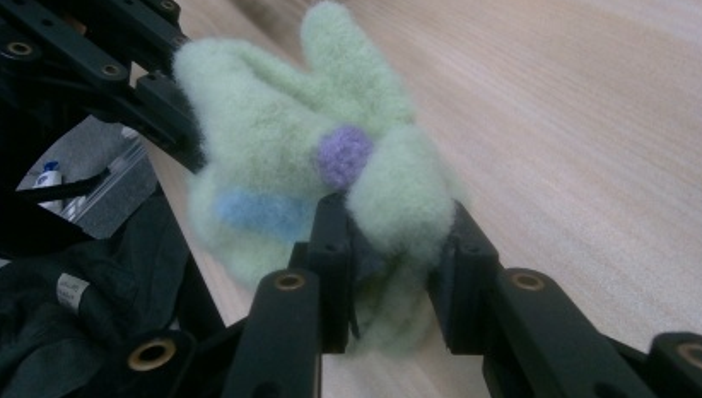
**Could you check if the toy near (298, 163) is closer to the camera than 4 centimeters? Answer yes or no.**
no

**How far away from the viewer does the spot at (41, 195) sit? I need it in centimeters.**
114

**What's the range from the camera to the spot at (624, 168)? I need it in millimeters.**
118

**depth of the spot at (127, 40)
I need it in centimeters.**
16

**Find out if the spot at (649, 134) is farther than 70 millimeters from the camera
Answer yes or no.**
yes

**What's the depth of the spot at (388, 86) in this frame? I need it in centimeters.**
9

